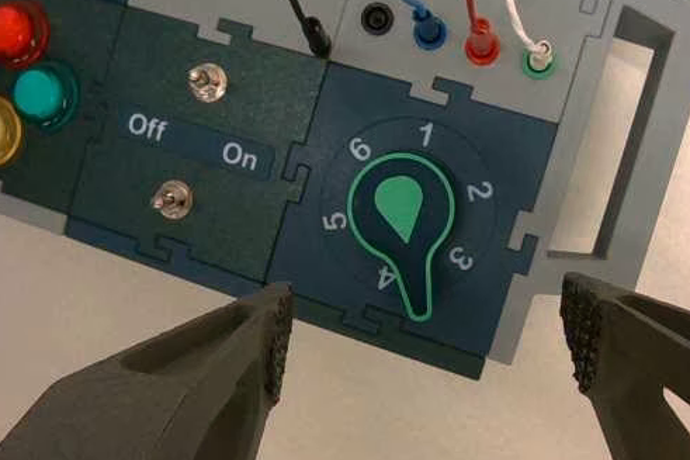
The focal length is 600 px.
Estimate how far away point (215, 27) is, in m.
0.264
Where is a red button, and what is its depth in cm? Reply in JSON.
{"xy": [16, 20], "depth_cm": 26.8}
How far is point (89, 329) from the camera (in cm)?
36.6
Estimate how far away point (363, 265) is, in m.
0.252
